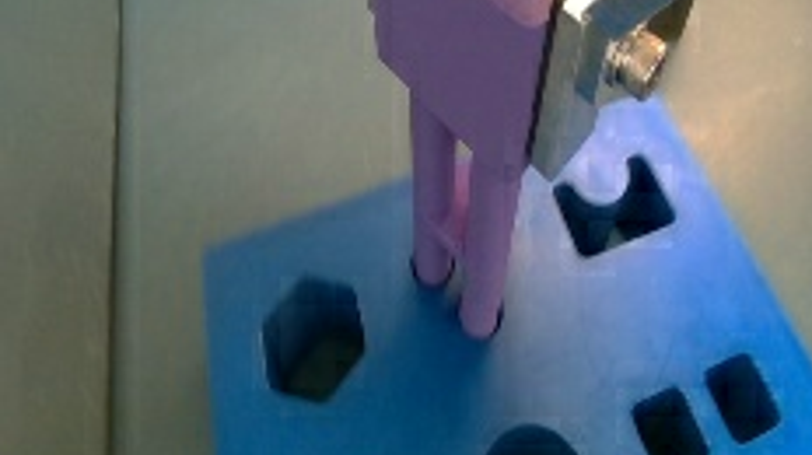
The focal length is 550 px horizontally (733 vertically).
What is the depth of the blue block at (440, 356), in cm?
21.7
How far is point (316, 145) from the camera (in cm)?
32.6
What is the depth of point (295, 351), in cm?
24.9
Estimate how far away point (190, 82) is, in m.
0.349
